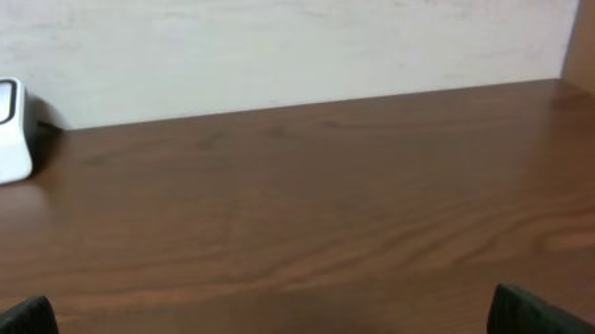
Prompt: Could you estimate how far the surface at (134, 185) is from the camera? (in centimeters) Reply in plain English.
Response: Measured from the camera, the surface at (134, 185) is 43.8 centimeters away.

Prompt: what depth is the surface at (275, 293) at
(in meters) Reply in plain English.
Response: In this image, the depth of the surface at (275, 293) is roughly 0.309 meters.

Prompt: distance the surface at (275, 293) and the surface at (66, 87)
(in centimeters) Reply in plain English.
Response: The straight-line distance between the surface at (275, 293) and the surface at (66, 87) is 41.9 centimeters.

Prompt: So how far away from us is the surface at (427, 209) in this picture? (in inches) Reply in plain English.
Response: In this image, the depth of the surface at (427, 209) is roughly 15.4 inches.

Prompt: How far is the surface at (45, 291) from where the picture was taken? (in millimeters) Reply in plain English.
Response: Measured from the camera, the surface at (45, 291) is 315 millimeters away.

